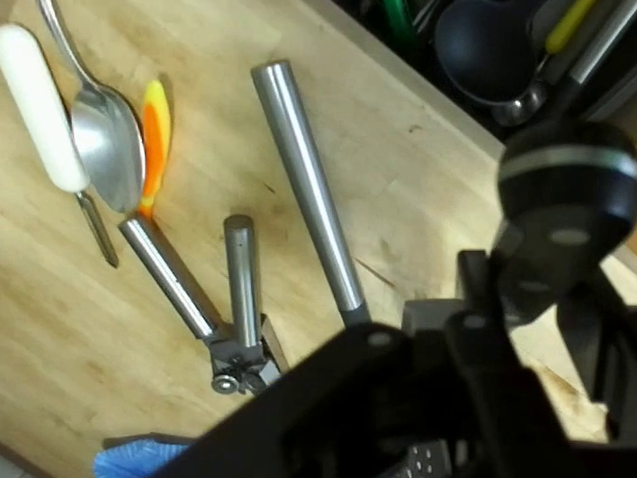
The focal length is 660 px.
Pixel (228, 274) and pixel (56, 252): which of them is farther from the lens?

pixel (56, 252)

Who's closer to the camera, pixel (506, 255) or pixel (117, 417)?

pixel (506, 255)

distance camera pixel (255, 79)
I need it in centimeters.

37.0

How far from pixel (202, 135) is pixel (320, 178) (centimeters)?

8.6

Please determine how far apart pixel (255, 79) and pixel (117, 417) are. I need it in centimeters.

41.0

How far does the camera sit from pixel (202, 135) (centimeters)?

42.6

Depth estimate for pixel (320, 178), please. I need it in centimeters.

39.2

